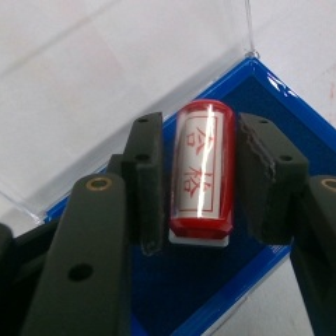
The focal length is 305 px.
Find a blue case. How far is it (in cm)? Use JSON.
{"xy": [331, 153], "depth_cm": 14.2}
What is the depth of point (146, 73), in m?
0.18
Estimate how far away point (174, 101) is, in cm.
17.1
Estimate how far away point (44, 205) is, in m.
0.16
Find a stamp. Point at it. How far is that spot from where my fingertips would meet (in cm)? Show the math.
Where the fingertips would meet: pixel (192, 155), depth: about 10.8 cm
Stamp: pixel (201, 171), depth: about 9.7 cm
Forward = object depth - fingertip depth = 9.7 - 10.8 = -1.1 cm
Right of the fingertips: about 0.2 cm
Down from the fingertips: about 0.6 cm
Total distance = sqrt(forward^2 + right^2 + down^2) = sqrt((-1.1)^2 + 0.2^2 + 0.6^2) = 1.3 cm
